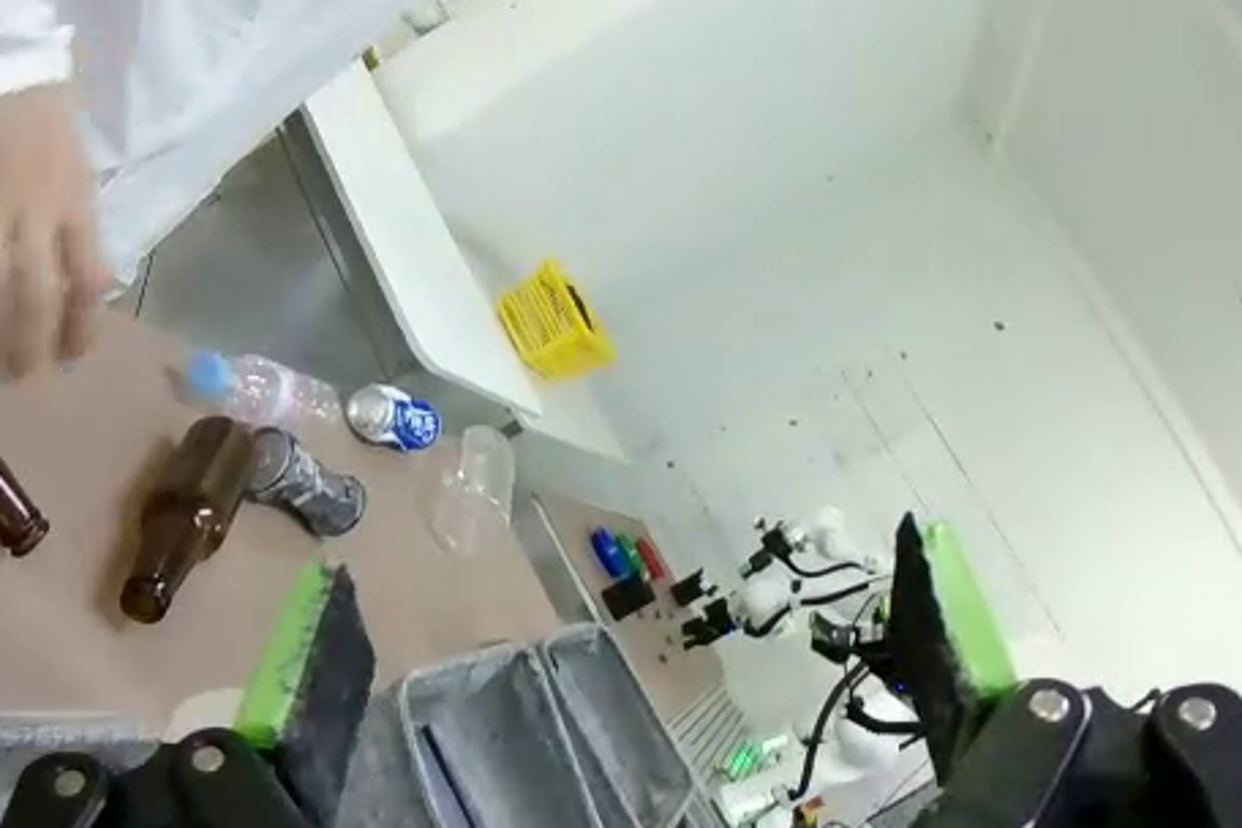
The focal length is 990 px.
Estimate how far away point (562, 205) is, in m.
2.683
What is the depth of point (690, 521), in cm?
356.2
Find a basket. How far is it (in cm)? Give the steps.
Location: (554, 325)
Edges: (521, 284), (584, 372)
Size in the image = √((584 − 521)² + (372 − 284)²) = 108 px
Real size ≈ 26.8 cm
Depth = focal length × real size ÷ size in the image = 990 × 26.8 ÷ 108 = 245.7 cm
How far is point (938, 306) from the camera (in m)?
3.490
